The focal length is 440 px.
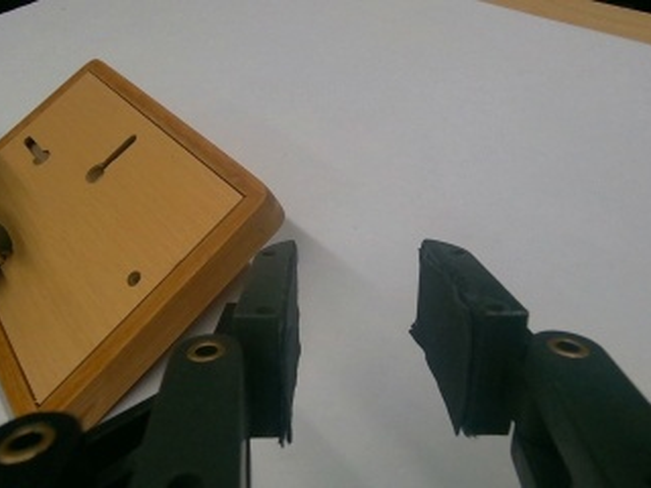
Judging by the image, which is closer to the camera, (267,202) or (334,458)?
(334,458)

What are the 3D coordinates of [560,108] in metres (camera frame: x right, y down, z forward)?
(0.141, -0.082, 0.266)

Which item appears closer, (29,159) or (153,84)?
(29,159)

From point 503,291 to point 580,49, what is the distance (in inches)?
12.13

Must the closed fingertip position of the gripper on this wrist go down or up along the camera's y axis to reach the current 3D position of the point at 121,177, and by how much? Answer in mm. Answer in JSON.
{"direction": "up", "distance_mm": 37}

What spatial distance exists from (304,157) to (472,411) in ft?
0.66

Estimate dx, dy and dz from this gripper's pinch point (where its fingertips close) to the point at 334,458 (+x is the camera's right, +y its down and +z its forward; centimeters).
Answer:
(-0.4, 6.7, 3.9)

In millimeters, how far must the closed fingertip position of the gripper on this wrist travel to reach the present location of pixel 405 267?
93

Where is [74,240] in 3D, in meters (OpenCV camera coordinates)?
(-0.111, -0.001, 0.193)

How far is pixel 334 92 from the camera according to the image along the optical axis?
0.30 meters

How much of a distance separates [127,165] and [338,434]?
6.00 inches

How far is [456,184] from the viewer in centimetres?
23.2

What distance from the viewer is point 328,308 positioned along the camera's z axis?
0.19 metres

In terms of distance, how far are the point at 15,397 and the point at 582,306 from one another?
222mm

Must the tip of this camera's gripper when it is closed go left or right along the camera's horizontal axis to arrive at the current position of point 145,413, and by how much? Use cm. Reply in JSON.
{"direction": "left", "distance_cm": 3.4}

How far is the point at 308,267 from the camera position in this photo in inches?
8.07

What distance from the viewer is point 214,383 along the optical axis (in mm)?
60

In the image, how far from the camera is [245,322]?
2.80 inches

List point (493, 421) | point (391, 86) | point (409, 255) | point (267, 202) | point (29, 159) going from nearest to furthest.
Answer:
1. point (493, 421)
2. point (267, 202)
3. point (409, 255)
4. point (29, 159)
5. point (391, 86)

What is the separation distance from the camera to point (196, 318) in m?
0.19

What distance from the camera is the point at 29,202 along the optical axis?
216 millimetres

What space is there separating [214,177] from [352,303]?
80 mm

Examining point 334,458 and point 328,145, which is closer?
point 334,458

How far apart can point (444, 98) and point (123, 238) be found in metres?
0.21

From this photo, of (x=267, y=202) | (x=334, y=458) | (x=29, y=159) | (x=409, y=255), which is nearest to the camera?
(x=334, y=458)

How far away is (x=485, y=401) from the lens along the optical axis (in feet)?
0.25

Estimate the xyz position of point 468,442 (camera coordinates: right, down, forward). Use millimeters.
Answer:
(49, 68, 151)
